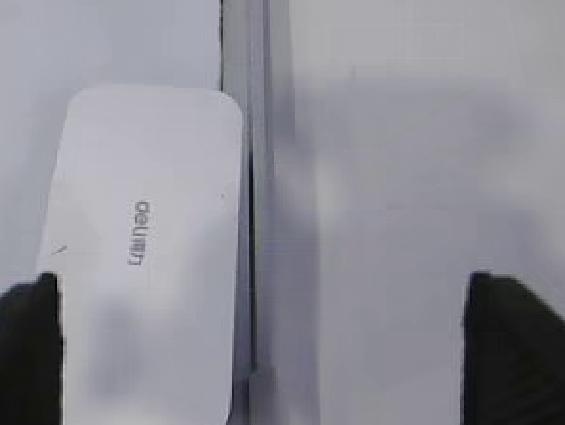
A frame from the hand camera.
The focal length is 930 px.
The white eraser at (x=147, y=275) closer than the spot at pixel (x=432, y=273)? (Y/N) Y
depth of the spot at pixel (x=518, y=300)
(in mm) 111 millimetres
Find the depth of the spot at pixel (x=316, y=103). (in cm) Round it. 39 centimetres
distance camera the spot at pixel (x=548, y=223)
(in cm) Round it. 37 centimetres
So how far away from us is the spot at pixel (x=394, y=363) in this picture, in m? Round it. 0.33 metres
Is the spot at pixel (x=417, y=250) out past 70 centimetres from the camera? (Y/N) N
